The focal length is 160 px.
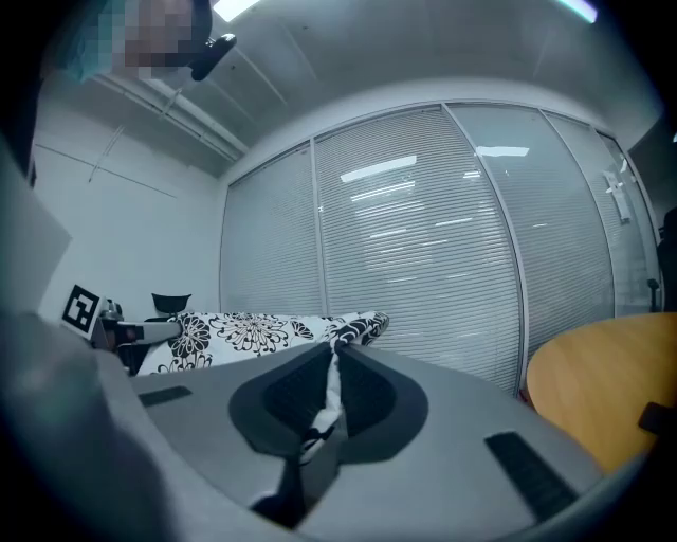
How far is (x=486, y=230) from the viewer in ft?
1.913

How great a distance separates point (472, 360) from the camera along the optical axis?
516mm

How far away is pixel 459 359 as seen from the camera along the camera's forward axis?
54.1cm

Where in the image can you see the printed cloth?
(331, 392)
